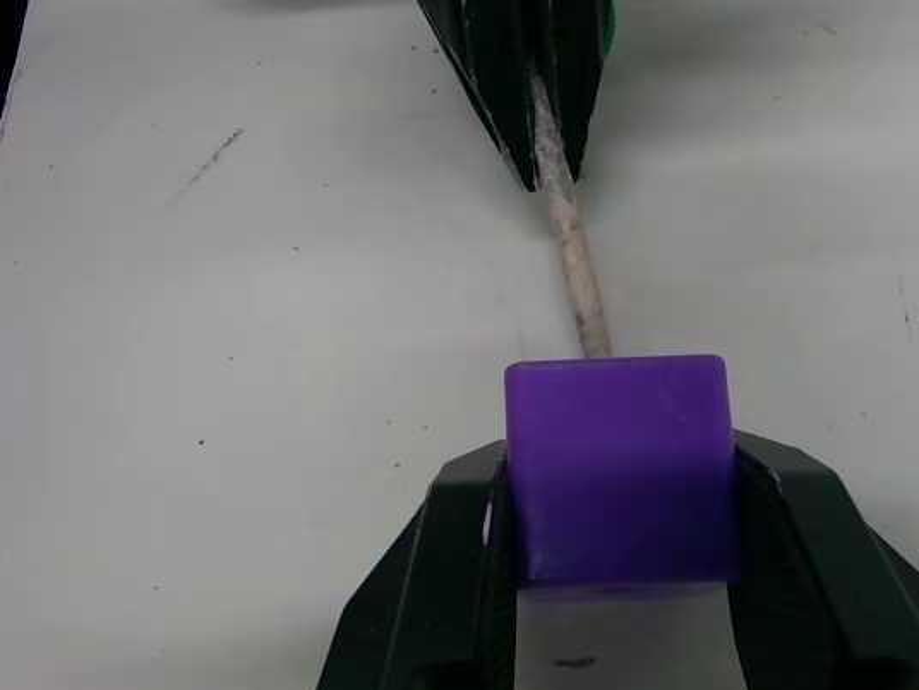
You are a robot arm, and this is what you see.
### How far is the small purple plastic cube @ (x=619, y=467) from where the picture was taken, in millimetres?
~79 millimetres.

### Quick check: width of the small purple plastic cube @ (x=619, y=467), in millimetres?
~26 millimetres.

